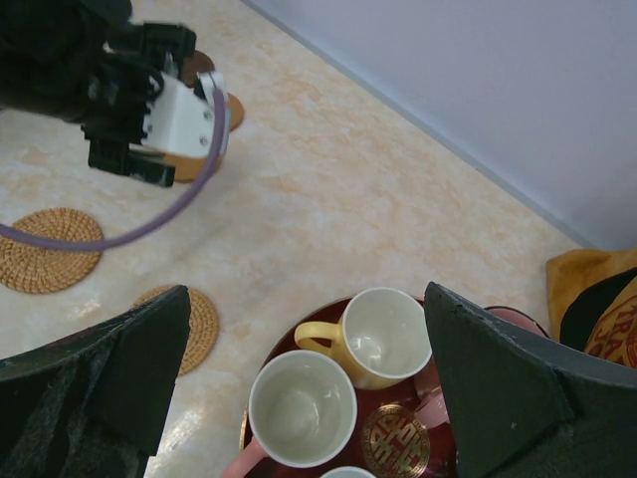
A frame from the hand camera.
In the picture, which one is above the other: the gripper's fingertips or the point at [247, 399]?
In the picture, the gripper's fingertips are above the point at [247, 399].
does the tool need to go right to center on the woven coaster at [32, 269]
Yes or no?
no
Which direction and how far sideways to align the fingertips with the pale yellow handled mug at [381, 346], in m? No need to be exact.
Estimate: 0.07 meters to the right.
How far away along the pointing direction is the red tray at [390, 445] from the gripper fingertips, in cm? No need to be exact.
1 centimeter forward.
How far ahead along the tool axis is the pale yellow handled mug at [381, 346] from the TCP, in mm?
The pale yellow handled mug at [381, 346] is 100 millimeters ahead.
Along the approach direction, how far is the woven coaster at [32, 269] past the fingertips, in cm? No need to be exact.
Approximately 16 centimeters.
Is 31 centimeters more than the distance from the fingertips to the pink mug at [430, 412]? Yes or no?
yes
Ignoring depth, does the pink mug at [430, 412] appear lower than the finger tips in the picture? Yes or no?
Yes.
